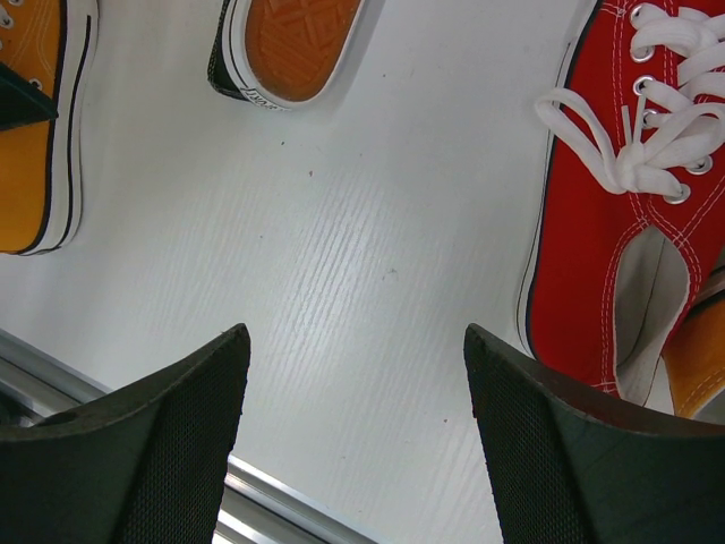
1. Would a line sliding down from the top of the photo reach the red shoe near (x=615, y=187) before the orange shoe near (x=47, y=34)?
No.
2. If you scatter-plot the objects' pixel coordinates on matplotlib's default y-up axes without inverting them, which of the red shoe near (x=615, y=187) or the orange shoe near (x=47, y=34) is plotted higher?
The red shoe.
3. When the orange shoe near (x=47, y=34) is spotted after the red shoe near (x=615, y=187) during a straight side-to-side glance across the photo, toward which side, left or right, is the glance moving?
Left.
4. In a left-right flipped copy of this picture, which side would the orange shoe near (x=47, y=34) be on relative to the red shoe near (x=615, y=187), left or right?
Right.
